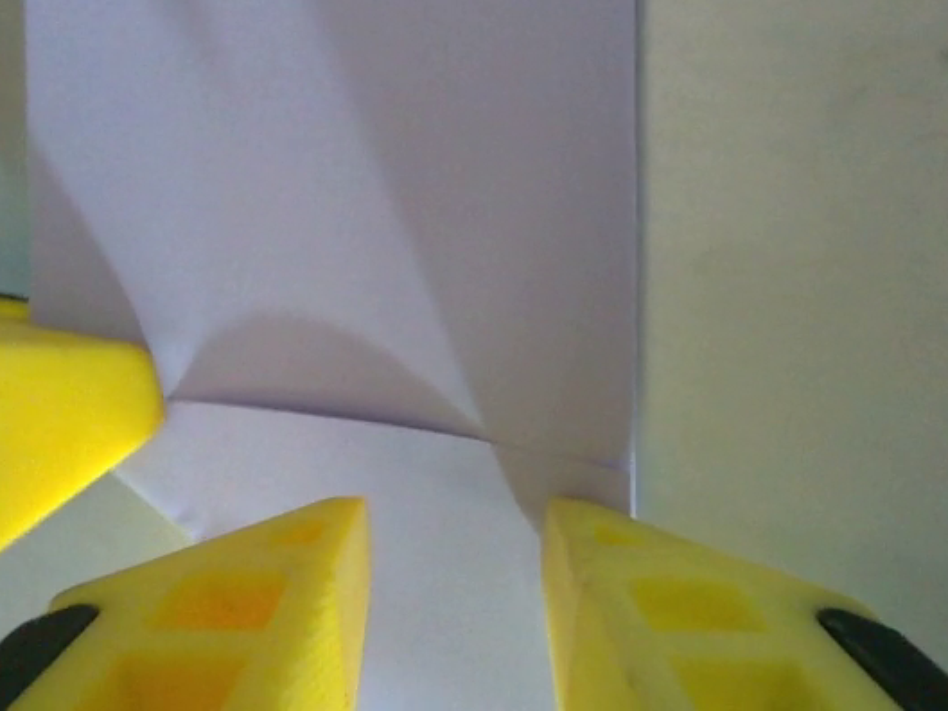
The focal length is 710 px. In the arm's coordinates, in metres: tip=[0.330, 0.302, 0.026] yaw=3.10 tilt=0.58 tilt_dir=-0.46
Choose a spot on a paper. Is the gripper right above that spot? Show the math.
Paper: at (343, 119)
Going straight down, the gripper lands at: (499, 491)
Offset right in the picture: about -0.025 m
Offset up in the picture: about 0.054 m
Picture right, in the arm's axes = (cos(yaw), sin(yaw)) = (cos(3.10), sin(3.10)) = (-0.999, 0.042)
Picture up, in the arm's axes = (-sin(yaw), cos(yaw)) = (-0.042, -0.999)
Move = offset right * picture right + offset up * picture up = -0.025 * (-0.999, 0.042) + 0.054 * (-0.042, -0.999) = (0.023, -0.055) m
Target = tip + move = (0.330, 0.302) + (0.023, -0.055) = (0.353, 0.247) m
Distance to move = sqrt(0.023^2 + (-0.055)^2) = 0.060 m
Lined up (within 0.02 m)? 0.060 >= 0.02, so no
